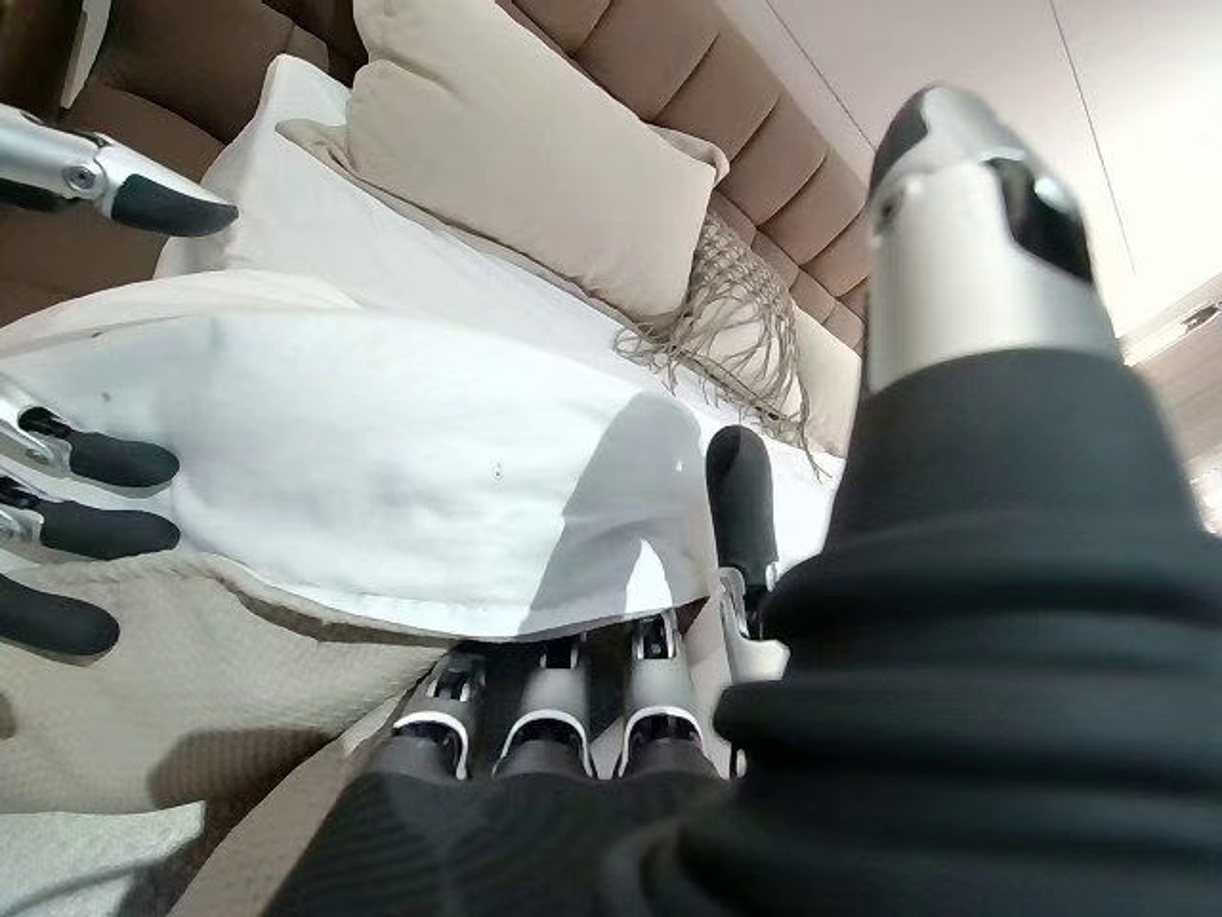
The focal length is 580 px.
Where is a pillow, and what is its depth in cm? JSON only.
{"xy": [478, 125], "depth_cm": 73.5}
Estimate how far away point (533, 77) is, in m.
0.805
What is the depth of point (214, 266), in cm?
50.1
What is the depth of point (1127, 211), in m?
1.664
